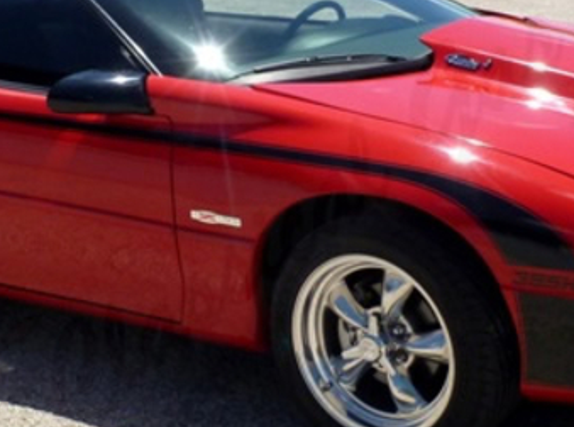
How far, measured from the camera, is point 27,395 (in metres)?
4.67

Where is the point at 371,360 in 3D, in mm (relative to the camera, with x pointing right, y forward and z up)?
(225, 3931, -388)

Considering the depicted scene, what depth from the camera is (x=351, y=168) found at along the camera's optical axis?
3.80 metres

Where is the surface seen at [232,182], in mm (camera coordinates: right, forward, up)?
(-147, 4043, 85)

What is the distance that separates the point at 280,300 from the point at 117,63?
0.92 metres

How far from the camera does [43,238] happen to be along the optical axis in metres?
4.54

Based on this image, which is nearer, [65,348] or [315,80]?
[315,80]

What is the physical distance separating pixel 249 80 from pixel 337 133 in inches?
16.9

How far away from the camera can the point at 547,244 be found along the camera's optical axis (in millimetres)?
3501

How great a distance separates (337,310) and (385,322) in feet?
0.51

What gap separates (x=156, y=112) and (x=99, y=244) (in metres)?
0.47

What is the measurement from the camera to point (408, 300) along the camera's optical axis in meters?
3.83

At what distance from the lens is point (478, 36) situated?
4379 millimetres

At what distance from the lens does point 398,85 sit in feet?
13.5

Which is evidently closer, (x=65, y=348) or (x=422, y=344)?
(x=422, y=344)

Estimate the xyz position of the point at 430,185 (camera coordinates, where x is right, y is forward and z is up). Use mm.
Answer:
(355, 3661, 69)

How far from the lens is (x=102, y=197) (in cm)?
434

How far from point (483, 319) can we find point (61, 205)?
1448 millimetres

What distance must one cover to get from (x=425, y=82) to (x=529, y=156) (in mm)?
577

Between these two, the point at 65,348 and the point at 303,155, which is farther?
the point at 65,348

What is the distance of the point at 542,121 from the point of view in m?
3.84
